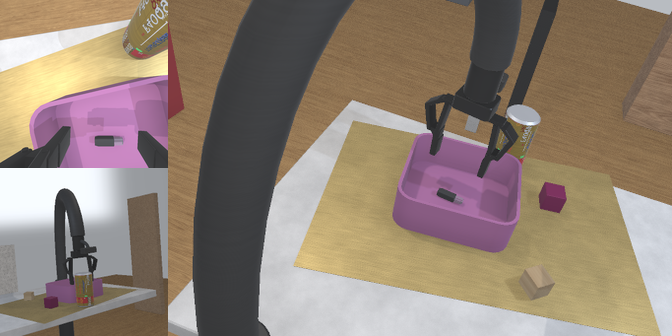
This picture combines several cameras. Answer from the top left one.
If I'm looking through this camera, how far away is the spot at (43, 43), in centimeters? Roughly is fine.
20 cm
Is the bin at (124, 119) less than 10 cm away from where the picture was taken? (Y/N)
N
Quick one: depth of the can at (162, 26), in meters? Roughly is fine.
0.08 m
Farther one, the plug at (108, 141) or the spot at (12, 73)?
the spot at (12, 73)
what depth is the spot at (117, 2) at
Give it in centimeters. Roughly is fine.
91 cm
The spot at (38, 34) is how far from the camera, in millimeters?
201 mm
